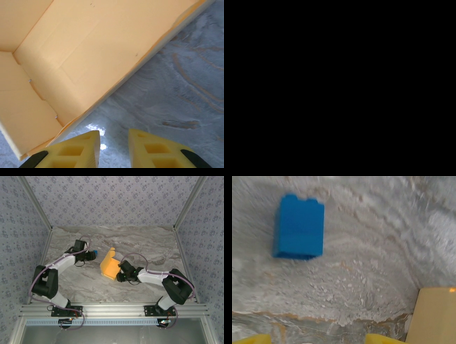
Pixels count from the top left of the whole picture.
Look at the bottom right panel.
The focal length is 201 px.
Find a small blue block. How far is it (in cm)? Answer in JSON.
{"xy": [298, 226], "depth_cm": 13.8}
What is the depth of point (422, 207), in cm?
22.1
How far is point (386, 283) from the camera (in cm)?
19.8
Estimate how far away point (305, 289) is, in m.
0.170
